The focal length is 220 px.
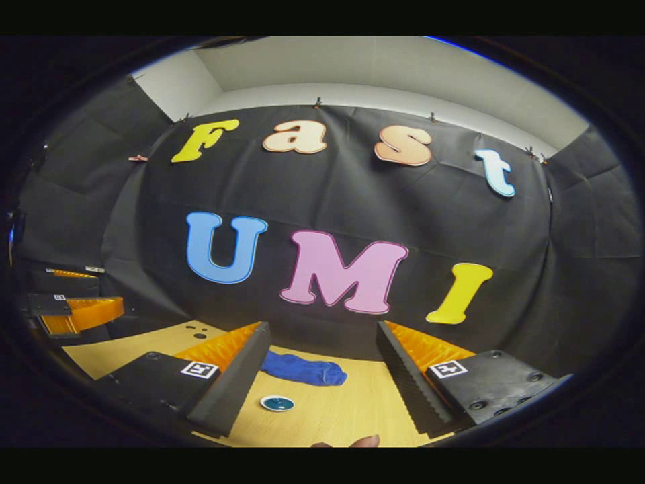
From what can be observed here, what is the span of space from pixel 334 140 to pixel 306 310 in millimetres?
797

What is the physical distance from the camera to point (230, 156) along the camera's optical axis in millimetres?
845

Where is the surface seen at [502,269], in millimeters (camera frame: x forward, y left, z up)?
(671, -776, -129)

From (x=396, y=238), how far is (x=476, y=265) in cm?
36.4

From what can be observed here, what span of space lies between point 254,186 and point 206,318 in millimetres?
698

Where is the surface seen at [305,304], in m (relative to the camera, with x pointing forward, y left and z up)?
(0.767, 0.064, -0.266)

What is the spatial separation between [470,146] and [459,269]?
0.704 m

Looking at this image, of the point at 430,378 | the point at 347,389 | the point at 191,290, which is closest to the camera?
the point at 430,378

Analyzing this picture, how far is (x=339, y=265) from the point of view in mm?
757

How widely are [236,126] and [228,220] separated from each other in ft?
1.974

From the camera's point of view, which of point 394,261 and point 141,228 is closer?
point 394,261

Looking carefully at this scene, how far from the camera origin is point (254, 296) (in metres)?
0.786

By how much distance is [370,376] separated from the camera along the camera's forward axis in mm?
733

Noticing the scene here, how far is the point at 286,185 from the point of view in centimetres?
82.6

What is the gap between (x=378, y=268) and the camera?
2.440 ft

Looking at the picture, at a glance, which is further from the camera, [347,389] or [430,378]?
[347,389]

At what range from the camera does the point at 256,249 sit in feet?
2.607

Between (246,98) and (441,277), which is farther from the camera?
(246,98)

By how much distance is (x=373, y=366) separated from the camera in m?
0.805

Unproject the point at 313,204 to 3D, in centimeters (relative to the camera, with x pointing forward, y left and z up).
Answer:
(80.7, 3.5, 16.5)

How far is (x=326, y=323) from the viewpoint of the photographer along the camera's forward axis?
0.757 meters

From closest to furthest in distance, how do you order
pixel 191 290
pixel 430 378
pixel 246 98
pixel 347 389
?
1. pixel 430 378
2. pixel 347 389
3. pixel 191 290
4. pixel 246 98

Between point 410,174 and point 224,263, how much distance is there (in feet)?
2.796
